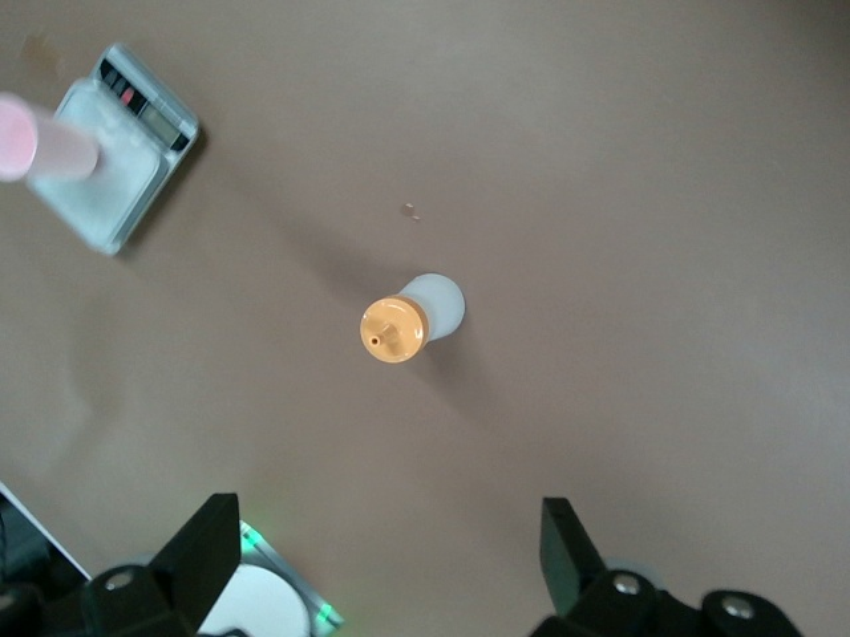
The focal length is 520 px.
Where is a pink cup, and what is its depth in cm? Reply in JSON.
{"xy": [40, 146], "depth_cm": 50.5}
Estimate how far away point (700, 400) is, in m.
0.521
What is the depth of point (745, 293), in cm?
49.6
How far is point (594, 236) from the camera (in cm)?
51.8
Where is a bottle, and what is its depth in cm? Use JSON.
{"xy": [400, 324], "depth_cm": 40.4}
